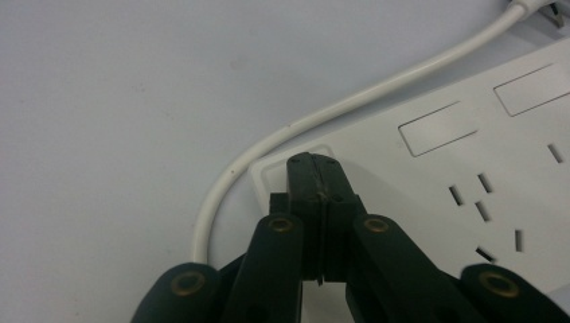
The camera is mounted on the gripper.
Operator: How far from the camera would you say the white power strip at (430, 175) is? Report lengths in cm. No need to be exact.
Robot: roughly 11 centimeters
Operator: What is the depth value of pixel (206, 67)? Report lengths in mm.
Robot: roughly 154 millimeters
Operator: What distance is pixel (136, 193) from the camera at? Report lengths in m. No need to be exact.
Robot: roughly 0.14 meters
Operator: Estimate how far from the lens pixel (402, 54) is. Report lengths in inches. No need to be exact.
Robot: roughly 6 inches
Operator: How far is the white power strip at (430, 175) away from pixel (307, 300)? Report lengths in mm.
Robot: roughly 66 millimeters
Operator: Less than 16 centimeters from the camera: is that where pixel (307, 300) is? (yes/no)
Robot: yes
